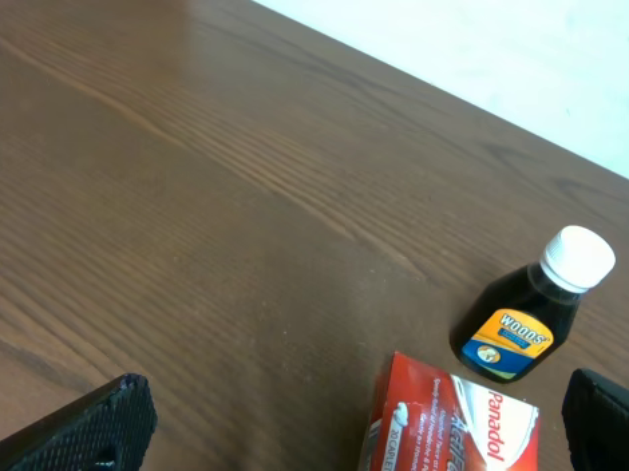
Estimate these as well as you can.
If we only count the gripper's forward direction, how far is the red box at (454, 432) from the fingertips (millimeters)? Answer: 80 millimeters.
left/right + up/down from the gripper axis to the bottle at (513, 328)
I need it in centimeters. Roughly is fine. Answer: Right by 9 centimeters, down by 8 centimeters.
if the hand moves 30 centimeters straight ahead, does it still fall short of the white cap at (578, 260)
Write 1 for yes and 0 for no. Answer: 0
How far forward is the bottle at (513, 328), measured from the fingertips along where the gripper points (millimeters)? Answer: 130 millimeters.
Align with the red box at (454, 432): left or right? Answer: Right.
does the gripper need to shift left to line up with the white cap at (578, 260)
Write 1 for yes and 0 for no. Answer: 0
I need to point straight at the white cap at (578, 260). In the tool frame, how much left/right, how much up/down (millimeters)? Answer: Right by 114 millimeters, down by 30 millimeters.
